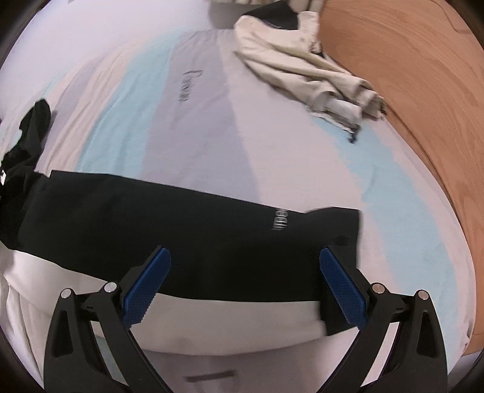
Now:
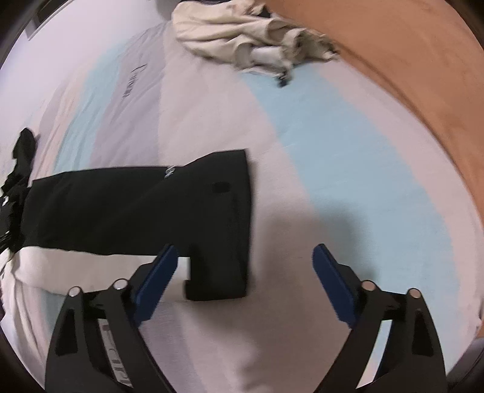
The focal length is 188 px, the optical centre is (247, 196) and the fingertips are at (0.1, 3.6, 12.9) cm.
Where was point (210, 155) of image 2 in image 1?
[329, 209]
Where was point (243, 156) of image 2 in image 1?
[357, 215]
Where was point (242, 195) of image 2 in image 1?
[355, 248]
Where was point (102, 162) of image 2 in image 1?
[166, 176]
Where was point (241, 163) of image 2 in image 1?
[355, 221]
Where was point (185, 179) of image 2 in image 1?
[307, 229]
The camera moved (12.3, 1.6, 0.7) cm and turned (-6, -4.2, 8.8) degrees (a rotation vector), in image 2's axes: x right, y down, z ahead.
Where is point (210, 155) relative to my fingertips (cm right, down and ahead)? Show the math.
In image 1: (329, 209)
Lens distortion: small
With the camera's turn undone = (329, 209) rotated by (6, 4.2, -8.8) degrees = (346, 175)
Parallax in x = 346 - 210 = 136 px
Pixels from centre = 346 - 247 = 99 px
Depth = (focal length × move right - pixels from centre × move ahead) / parallax = (188 × 12.3 - 99 × 0.7) / 136 = (2312.4 - 69.3) / 136 = 2243.1 / 136 = 16.5 cm
Right of the camera ≈ -3.4 cm
Down from the camera ≈ -3.8 cm
Offset = (right, down, depth) - fingertips = (-3.4, -3.8, 16.5) - (0.1, 3.6, 12.9) = (-3.5, -7.4, 3.6) cm
Between the fingers? no
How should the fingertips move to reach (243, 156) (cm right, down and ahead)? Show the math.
In image 1: (357, 215)
Lens distortion: too large to triangulate
Estimated depth ≈ 15.4 cm
Right of the camera = (x - centre x) × depth / focal length = (243 - 247) × 15.4 / 188 = -0.3 cm
Down from the camera = (y - centre y) × depth / focal length = (156 - 196) × 15.4 / 188 = -3.3 cm
Offset = (right, down, depth) - fingertips = (-0.3, -3.3, 15.4) - (0.1, 3.6, 12.9) = (-0.4, -6.9, 2.5) cm
Between the fingers? no
